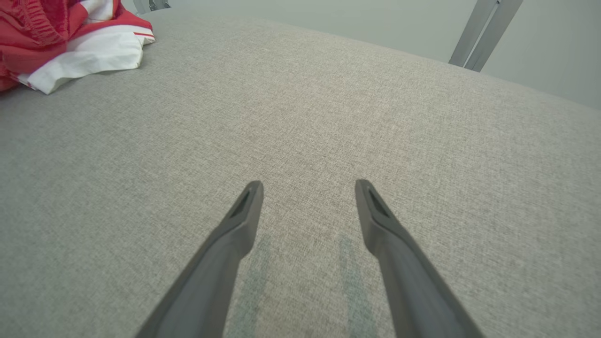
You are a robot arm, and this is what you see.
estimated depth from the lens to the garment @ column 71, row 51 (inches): 10
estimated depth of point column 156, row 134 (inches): 8
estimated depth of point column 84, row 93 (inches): 9
